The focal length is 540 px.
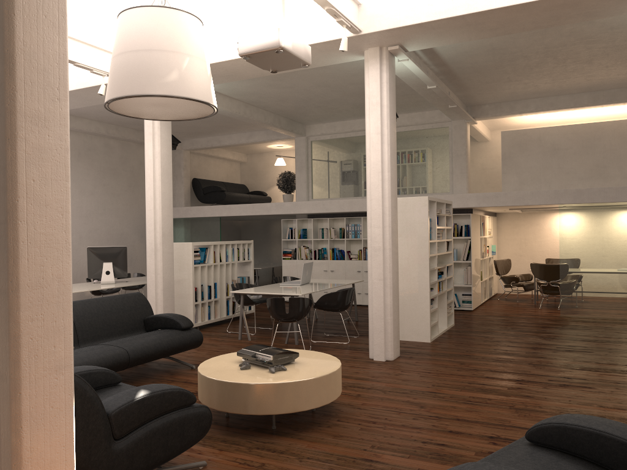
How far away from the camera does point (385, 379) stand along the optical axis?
754cm

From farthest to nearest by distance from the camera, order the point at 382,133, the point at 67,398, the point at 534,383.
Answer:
the point at 382,133, the point at 534,383, the point at 67,398

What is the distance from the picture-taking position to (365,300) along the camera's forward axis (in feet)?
49.6

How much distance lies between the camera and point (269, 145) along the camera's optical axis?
1995 cm

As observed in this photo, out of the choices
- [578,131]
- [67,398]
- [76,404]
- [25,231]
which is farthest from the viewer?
[578,131]

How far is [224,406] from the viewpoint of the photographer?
5.50 m

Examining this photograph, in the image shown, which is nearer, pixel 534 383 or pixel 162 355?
pixel 534 383

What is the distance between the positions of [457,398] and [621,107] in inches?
462

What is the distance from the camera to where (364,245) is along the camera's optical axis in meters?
15.2

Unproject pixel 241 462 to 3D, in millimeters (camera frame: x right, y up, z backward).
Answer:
(-646, -2043, -4878)

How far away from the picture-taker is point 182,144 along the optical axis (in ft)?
60.9

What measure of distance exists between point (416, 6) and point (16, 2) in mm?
5908

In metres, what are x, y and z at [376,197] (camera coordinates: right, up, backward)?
(1.01, 0.59, -8.65)

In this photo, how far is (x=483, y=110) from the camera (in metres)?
14.1

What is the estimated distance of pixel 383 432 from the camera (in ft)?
18.2

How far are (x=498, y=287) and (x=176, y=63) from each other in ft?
46.7

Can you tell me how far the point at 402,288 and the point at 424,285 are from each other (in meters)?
0.42

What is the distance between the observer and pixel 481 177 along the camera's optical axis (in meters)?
18.0

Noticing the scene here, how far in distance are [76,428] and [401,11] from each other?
6.68m

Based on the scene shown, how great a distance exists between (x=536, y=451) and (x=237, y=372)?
3223 mm

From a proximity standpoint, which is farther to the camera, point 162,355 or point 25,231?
point 162,355

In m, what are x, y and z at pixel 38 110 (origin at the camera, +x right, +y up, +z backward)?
(-1.57, 0.71, -3.09)
